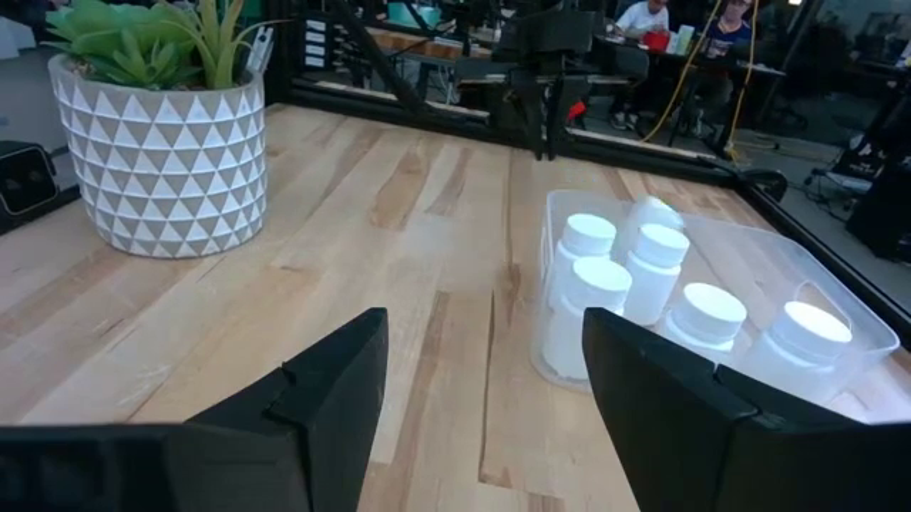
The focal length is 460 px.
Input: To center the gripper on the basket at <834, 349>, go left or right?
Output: Right
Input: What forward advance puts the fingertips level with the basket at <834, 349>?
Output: 12.4 centimeters
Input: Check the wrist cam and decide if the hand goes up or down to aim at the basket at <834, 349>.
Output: Down
